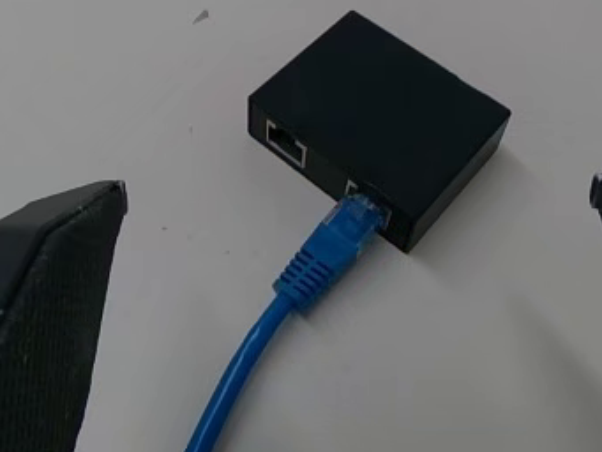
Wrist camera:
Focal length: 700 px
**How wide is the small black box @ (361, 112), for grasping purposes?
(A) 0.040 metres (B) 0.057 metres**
(B)

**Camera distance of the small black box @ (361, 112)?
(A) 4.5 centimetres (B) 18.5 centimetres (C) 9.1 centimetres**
(B)

